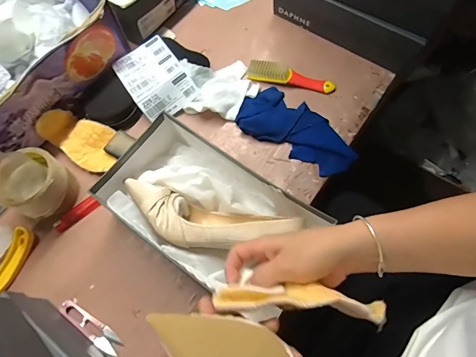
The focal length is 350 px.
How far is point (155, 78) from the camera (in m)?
0.609
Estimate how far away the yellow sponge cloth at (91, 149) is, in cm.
58.3
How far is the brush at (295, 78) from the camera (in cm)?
63.3
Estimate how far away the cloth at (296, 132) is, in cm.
58.2
